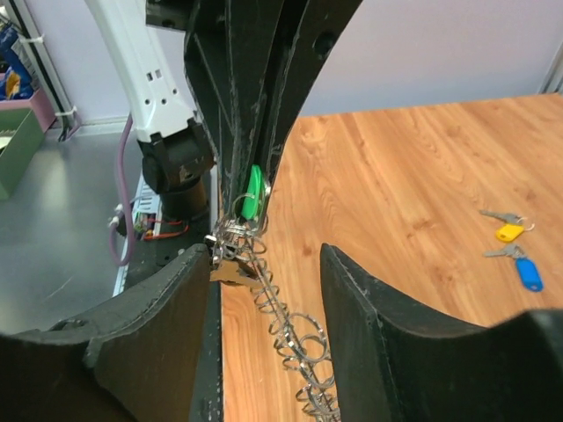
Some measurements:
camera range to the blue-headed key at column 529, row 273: 46.3 centimetres
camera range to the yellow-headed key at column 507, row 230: 51.6 centimetres
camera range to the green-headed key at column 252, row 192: 15.4 centimetres
